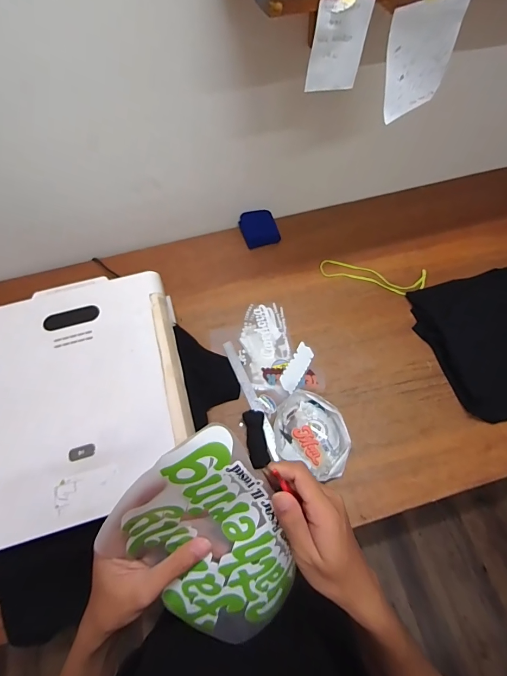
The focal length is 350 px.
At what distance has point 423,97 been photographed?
583mm

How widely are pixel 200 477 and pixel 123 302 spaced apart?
613 millimetres

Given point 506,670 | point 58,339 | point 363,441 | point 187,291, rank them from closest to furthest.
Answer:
point 58,339, point 363,441, point 187,291, point 506,670

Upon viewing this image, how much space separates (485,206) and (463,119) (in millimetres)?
282

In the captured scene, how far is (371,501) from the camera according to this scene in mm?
774

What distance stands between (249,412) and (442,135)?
1033 mm

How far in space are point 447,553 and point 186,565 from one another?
1.54 meters

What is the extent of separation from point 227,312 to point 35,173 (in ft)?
1.87

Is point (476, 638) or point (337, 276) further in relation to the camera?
point (476, 638)

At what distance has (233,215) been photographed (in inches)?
43.78

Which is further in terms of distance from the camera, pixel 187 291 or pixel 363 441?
pixel 187 291

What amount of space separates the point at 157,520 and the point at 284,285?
2.710 ft

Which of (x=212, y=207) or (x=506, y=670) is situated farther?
(x=506, y=670)

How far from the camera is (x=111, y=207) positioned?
97.1cm

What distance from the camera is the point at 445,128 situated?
106.8cm

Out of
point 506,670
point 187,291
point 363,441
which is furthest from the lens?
point 506,670

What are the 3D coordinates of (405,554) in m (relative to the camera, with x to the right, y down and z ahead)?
(0.613, 0.876, 1.402)

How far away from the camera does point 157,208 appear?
39.95 inches

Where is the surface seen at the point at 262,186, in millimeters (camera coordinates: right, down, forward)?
(29, -468, 1075)

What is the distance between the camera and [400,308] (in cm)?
99.9

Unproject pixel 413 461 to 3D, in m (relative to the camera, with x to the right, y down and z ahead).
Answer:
(0.377, 0.290, 0.816)

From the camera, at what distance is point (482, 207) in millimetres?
1153

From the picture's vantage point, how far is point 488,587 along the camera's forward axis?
135.0cm
